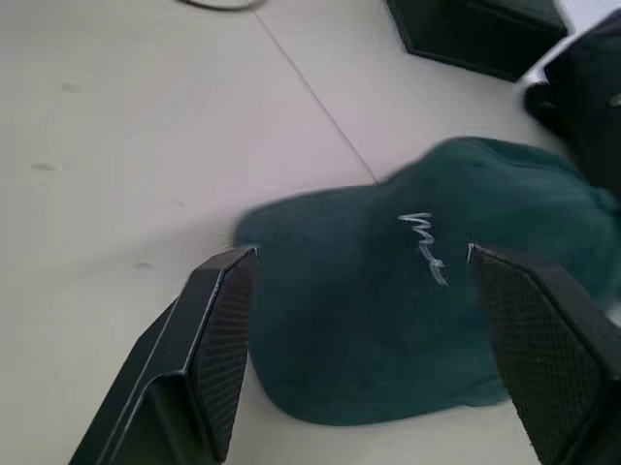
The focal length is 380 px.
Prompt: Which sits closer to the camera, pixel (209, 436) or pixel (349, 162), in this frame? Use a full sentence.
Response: Of pixel (209, 436) and pixel (349, 162), the camera is closer to pixel (209, 436).

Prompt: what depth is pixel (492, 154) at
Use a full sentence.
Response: From the lens, pixel (492, 154) is about 22.9 centimetres away.

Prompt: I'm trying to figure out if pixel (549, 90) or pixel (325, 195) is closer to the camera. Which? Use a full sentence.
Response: In the comparison between pixel (549, 90) and pixel (325, 195), the closer to the camera is pixel (325, 195).

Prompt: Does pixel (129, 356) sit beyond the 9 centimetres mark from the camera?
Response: no

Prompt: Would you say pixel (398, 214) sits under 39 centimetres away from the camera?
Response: yes

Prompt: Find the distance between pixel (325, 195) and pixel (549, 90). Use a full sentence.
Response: Between pixel (325, 195) and pixel (549, 90), the distance is 36.4 centimetres.

